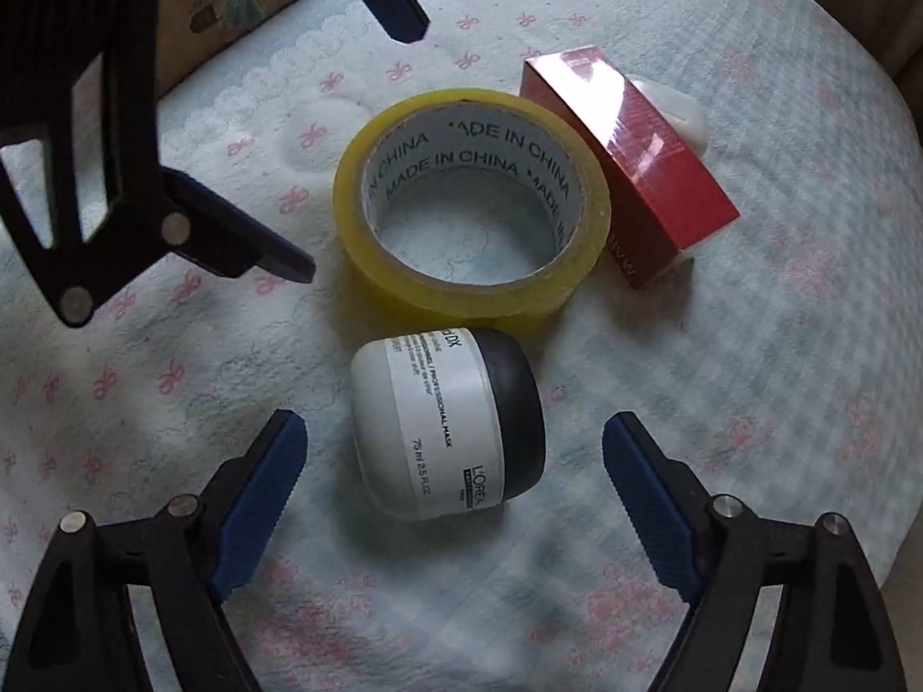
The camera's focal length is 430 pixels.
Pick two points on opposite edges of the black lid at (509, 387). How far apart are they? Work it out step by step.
True span ≈ 4.4 cm
Edge pixels: (498, 330), (529, 488)
Span in pixels = √((529 − 498)² + (488 − 330)²) = 161 px
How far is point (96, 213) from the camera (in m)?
0.168
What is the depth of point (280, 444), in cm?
9.7
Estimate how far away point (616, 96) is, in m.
0.154
